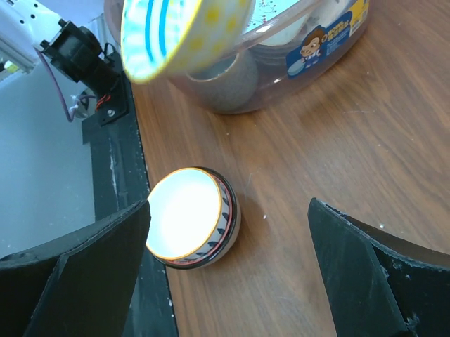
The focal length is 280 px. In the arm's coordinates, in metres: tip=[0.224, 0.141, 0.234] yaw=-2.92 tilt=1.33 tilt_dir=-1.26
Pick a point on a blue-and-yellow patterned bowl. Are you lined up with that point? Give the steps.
Blue-and-yellow patterned bowl: pixel (155, 24)
Going straight down, the gripper lands at: (293, 259)
Gap right in the picture ≈ -0.041 m
Gap up in the picture ≈ 0.123 m
Picture right, in the arm's axes = (cos(yaw), sin(yaw)) = (cos(-2.92), sin(-2.92)) = (-0.976, -0.220)
Picture up, in the arm's axes = (-sin(yaw), cos(yaw)) = (0.220, -0.976)
Move = gap right × picture right + gap up × picture up = -0.041 × (-0.976, -0.220) + 0.123 × (0.220, -0.976) = (0.067, -0.111) m
Target = tip + move = (0.224, 0.141) + (0.067, -0.111) = (0.291, 0.030) m
Length of the move = √(0.067² + (-0.111)²) = 0.130 m
Lined up (within 0.02 m)? 0.130 ≥ 0.02, so no
